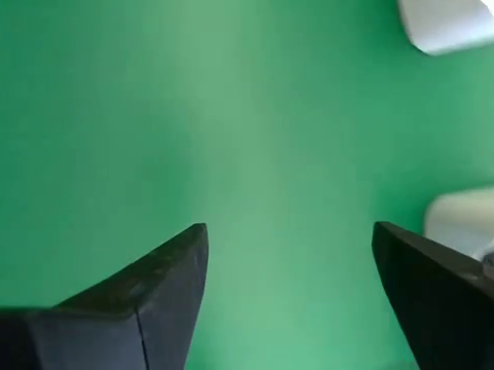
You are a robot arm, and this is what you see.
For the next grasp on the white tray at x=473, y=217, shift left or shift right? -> right
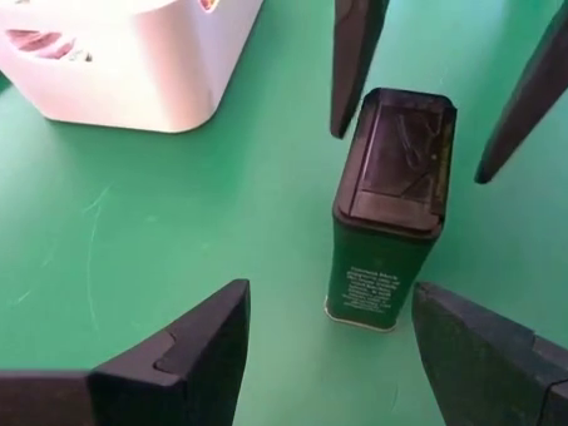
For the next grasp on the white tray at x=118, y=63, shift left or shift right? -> left
